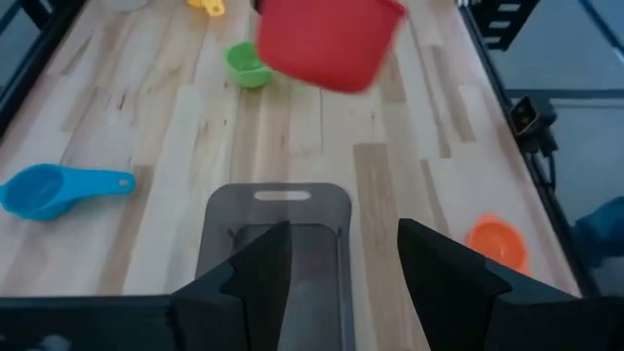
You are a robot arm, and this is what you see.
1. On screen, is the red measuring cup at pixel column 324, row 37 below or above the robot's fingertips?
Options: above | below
above
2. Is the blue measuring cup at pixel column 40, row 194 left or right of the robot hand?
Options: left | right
left
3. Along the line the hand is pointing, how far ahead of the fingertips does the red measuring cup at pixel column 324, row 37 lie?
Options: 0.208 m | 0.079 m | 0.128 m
0.079 m
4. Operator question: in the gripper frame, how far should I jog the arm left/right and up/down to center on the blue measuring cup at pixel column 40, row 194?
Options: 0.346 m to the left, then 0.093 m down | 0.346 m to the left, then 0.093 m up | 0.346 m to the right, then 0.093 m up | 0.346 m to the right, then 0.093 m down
0.346 m to the left, then 0.093 m down
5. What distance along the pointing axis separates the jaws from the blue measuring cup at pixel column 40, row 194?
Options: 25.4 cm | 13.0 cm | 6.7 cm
25.4 cm
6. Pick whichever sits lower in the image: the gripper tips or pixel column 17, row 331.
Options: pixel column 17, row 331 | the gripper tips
pixel column 17, row 331
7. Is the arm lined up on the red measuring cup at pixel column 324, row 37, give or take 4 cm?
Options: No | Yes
No
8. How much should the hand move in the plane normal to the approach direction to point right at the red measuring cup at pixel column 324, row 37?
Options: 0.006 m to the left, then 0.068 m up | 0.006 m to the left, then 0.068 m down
0.006 m to the left, then 0.068 m up
